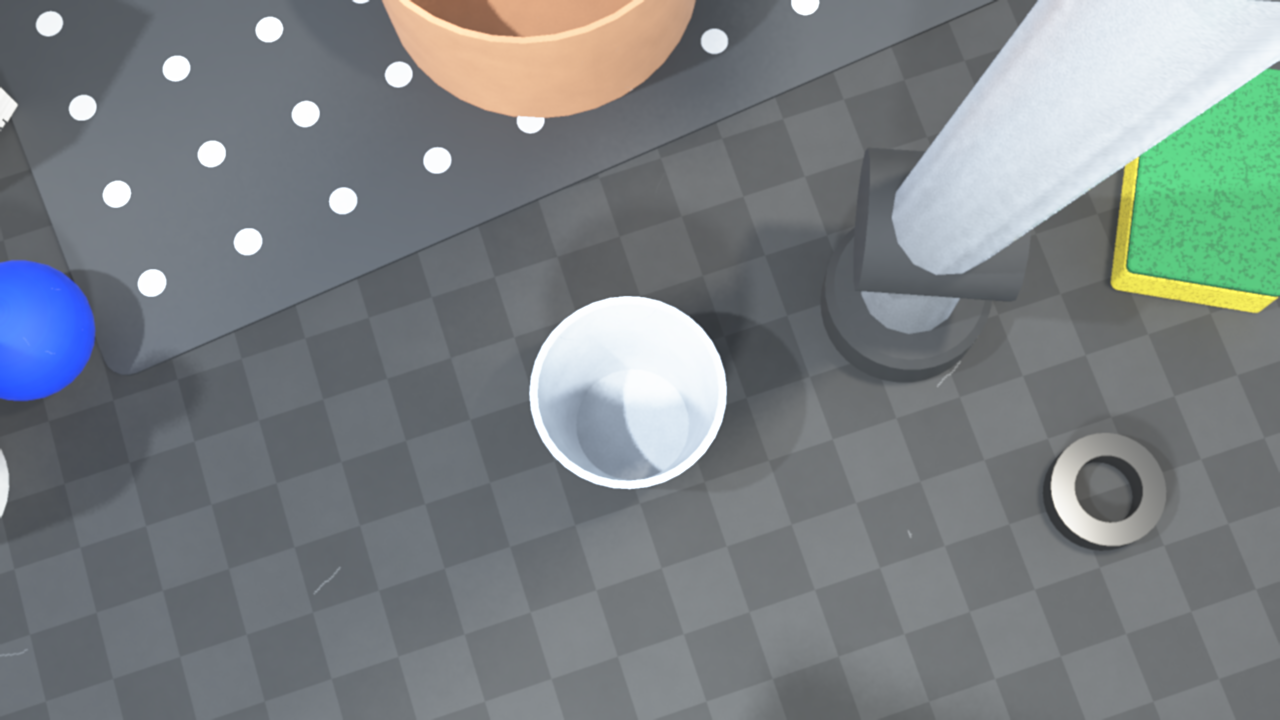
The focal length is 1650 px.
(1) Do you know how wide the roll of tape at 1134,471 is, in cm? Use a full sentence.
Solution: The real-world width of the roll of tape at 1134,471 is close to 5.7 cm.
